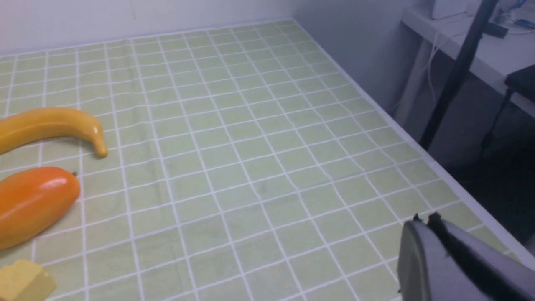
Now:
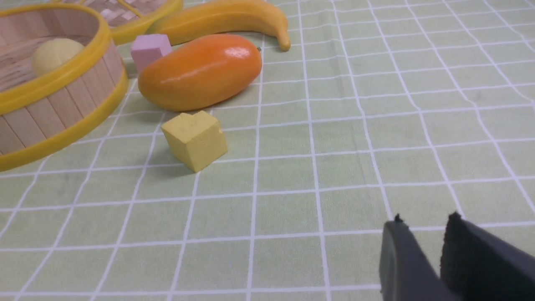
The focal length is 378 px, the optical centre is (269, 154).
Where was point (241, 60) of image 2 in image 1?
[58, 189]
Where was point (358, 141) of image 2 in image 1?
[175, 249]
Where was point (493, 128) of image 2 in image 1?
[273, 216]
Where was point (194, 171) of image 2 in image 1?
out of view
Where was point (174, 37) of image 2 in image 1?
out of view
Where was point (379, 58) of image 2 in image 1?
[189, 157]
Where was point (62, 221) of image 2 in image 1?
out of view
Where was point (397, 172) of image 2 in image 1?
[207, 274]
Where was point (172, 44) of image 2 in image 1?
out of view
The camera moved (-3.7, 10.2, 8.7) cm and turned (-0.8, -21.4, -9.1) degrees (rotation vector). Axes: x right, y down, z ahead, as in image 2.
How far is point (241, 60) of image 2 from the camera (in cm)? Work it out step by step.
Same point in image 1: (58, 189)
Lens distortion: small
Without the rotation = (58, 189) rotated by (0.8, 21.4, 9.1) degrees = (215, 160)
Parallax in y = 160 - 60 = 100 px
Pixels from centre = 160 - 154 = 6 px
Depth = (focal length * move down - pixels from centre * move ahead) / parallax = (378 * 10.2 - 6 * 8.7) / 100 = (3855.6 - 52.2) / 100 = 3803.4 / 100 = 38.0 cm
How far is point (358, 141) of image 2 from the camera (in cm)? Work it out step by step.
Same point in image 1: (175, 249)
Lens distortion: small
Without the rotation = (175, 249) rotated by (0.8, 21.4, 9.1) degrees = (305, 236)
Parallax in y = 236 - 141 = 95 px
Pixels from centre = 236 - 154 = 82 px
Depth = (focal length * move down - pixels from centre * move ahead) / parallax = (378 * 10.2 - 82 * 8.7) / 95 = (3855.6 - 713.4) / 95 = 3142.2 / 95 = 33.1 cm
